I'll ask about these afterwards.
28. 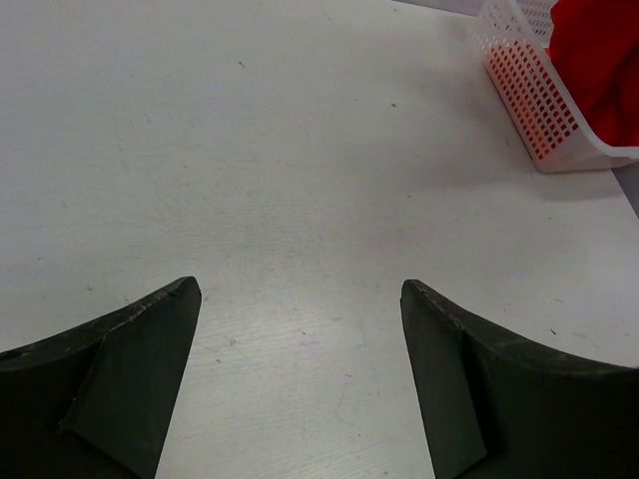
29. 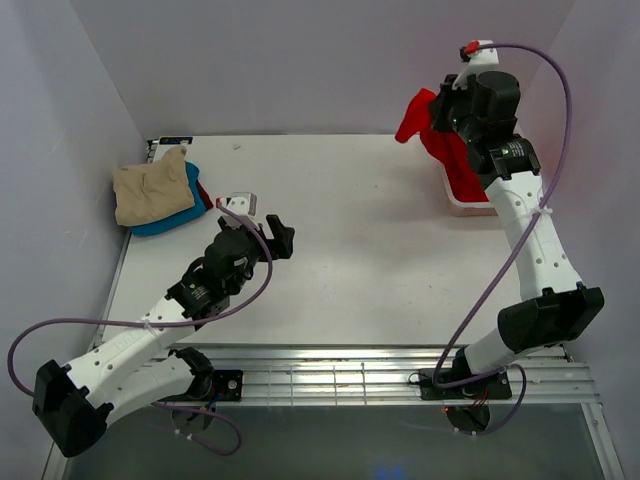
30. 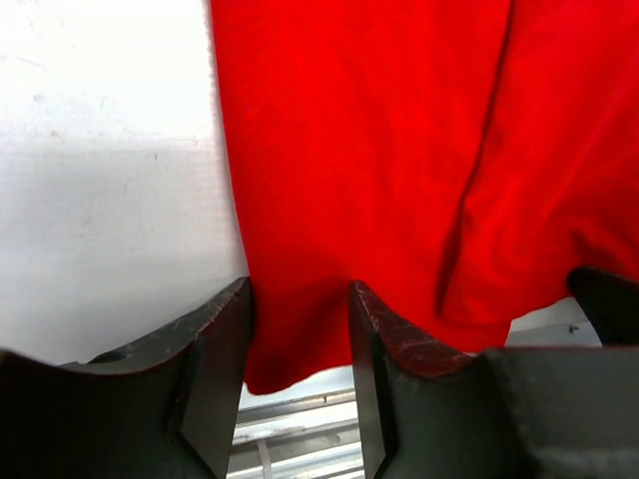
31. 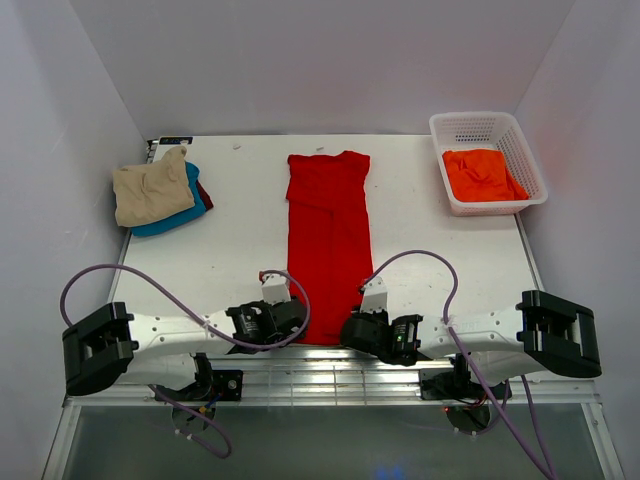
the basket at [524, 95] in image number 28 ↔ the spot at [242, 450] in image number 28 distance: 575mm
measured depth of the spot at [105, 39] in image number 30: 116mm
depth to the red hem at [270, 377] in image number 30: 158mm
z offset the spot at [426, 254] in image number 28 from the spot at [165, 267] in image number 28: 98mm
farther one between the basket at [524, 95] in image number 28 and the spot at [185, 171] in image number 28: the basket at [524, 95] in image number 28
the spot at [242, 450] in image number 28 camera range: 314mm
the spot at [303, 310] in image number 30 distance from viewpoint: 154mm
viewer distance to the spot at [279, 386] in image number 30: 160mm
